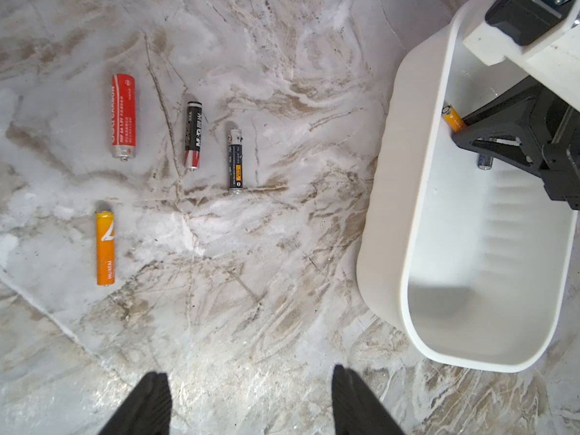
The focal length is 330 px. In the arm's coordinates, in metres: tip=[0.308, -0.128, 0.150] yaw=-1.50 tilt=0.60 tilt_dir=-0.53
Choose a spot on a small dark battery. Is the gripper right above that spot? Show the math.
Small dark battery: pixel (195, 108)
Spot straight below the gripper: (180, 283)
Offset right in the picture ≈ 0.008 m
Offset up in the picture ≈ 0.112 m
Picture right, in the arm's axes = (cos(yaw), sin(yaw)) = (cos(-1.50), sin(-1.50)) = (0.071, -0.997)
Picture up, in the arm's axes = (-sin(yaw), cos(yaw)) = (0.997, 0.071)
Move = offset right × picture right + offset up × picture up = 0.008 × (0.071, -0.997) + 0.112 × (0.997, 0.071) = (0.112, 0.000) m
Goal = tip + move = (0.308, -0.128) + (0.112, 0.000) = (0.420, -0.128) m
Distance to move = √(0.112² + 0.000²) = 0.112 m
Lined up (within 0.02 m)? 0.112 ≥ 0.02, so no
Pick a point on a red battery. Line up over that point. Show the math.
Red battery: pixel (123, 84)
Spot straight below the gripper: (180, 283)
Offset right in the picture ≈ -0.037 m
Offset up in the picture ≈ 0.121 m
Picture right, in the arm's axes = (cos(yaw), sin(yaw)) = (cos(-1.50), sin(-1.50)) = (0.071, -0.997)
Picture up, in the arm's axes = (-sin(yaw), cos(yaw)) = (0.997, 0.071)
Move = offset right × picture right + offset up × picture up = -0.037 × (0.071, -0.997) + 0.121 × (0.997, 0.071) = (0.118, 0.045) m
Goal = tip + move = (0.308, -0.128) + (0.118, 0.045) = (0.426, -0.083) m
Distance to move = √(0.118² + 0.045²) = 0.126 m
Lined up before the move (within 0.02 m)? 0.126 ≥ 0.02, so no
